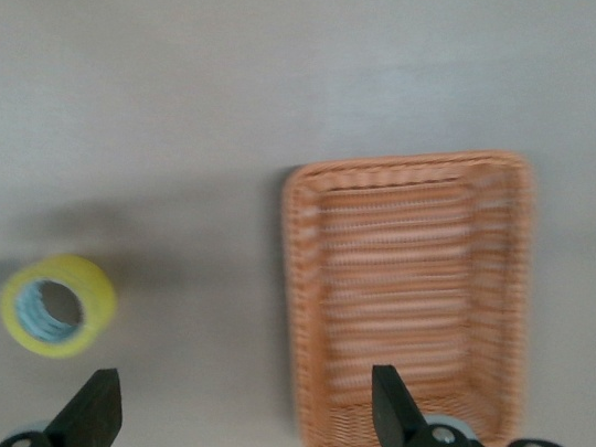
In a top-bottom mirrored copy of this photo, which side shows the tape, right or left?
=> left
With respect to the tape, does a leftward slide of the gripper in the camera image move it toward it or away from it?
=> toward it
